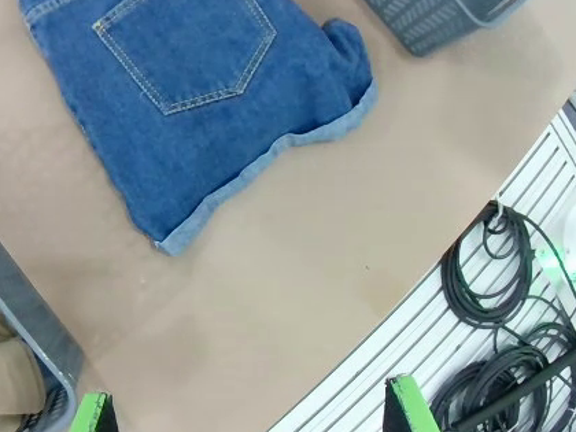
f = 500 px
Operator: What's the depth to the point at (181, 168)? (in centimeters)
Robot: 41.1
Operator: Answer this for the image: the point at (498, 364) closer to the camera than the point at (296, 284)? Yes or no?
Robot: no
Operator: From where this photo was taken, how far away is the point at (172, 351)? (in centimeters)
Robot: 44.2
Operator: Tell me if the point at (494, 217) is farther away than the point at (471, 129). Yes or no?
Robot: yes
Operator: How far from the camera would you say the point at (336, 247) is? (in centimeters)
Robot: 48.9
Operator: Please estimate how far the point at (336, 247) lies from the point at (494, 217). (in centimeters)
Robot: 32.3
